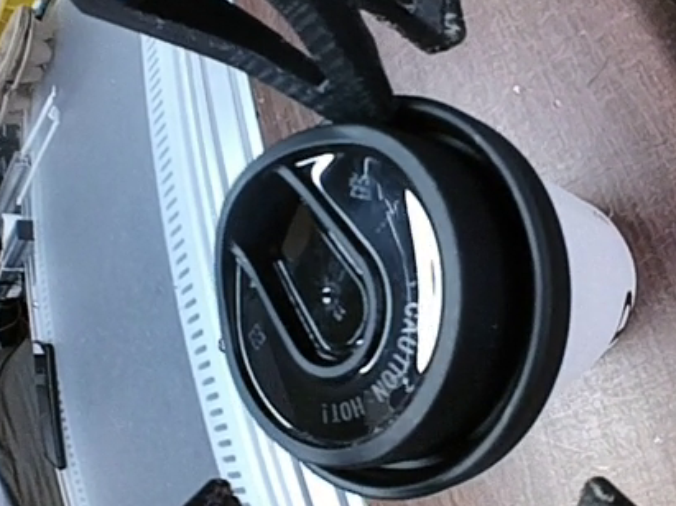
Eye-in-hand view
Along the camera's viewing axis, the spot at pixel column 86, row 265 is 54 centimetres out.
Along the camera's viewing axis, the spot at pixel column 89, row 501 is 57 centimetres out.
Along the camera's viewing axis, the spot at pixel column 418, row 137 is 11 centimetres out.
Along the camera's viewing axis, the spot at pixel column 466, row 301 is 9 centimetres out.
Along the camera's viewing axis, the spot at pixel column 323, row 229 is 11 centimetres out.
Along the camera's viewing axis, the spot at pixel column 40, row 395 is 66 centimetres out.
